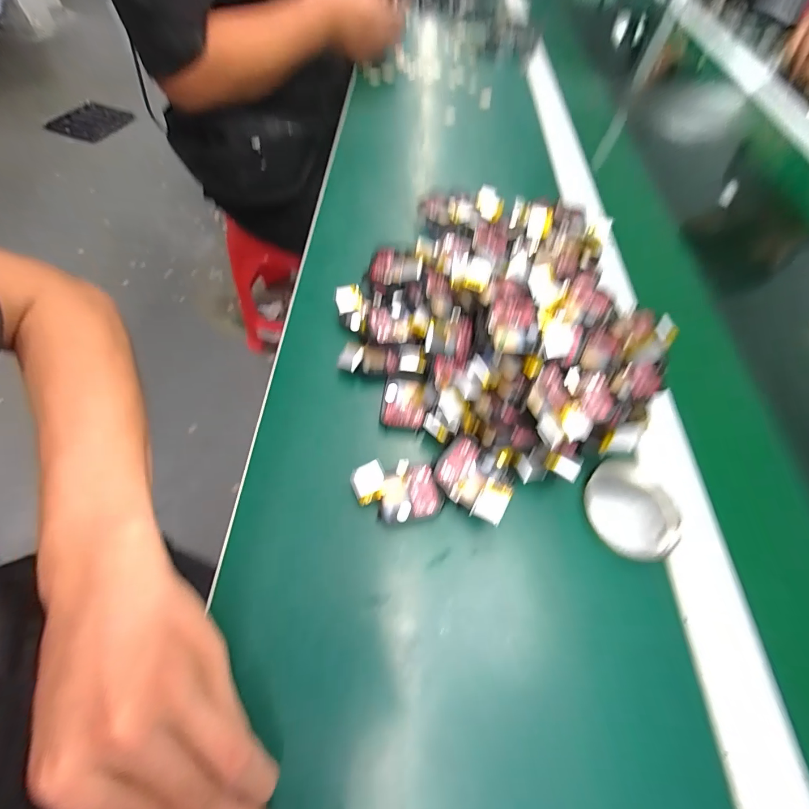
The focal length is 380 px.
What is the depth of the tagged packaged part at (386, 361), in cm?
31.4
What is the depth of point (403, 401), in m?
0.297
